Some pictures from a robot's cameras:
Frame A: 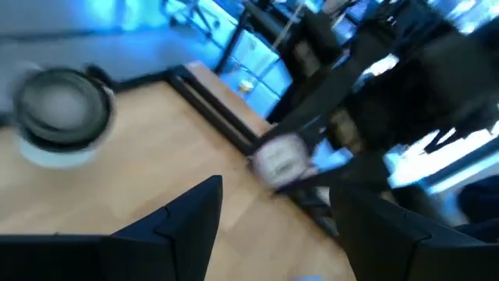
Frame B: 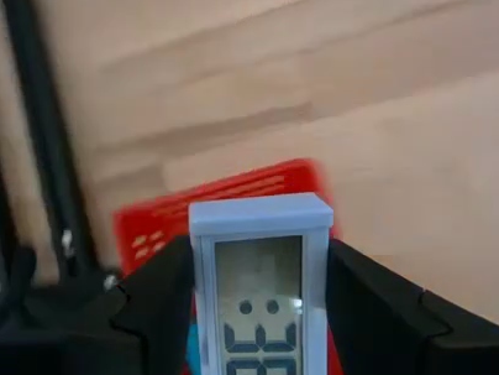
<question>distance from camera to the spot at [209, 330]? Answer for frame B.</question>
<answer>0.099m</answer>
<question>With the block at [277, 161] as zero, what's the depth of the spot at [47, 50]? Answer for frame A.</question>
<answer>1.517m</answer>
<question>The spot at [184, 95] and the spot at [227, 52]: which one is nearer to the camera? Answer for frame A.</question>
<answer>the spot at [184, 95]</answer>
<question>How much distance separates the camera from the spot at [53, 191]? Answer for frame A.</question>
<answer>0.384m</answer>
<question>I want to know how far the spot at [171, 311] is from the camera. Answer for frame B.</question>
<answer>0.074m</answer>
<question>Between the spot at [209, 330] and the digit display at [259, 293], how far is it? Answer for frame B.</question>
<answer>0.016m</answer>
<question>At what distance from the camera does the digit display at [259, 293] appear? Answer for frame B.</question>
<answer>0.099m</answer>
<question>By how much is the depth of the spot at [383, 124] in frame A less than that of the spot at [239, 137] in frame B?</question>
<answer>0.072m</answer>
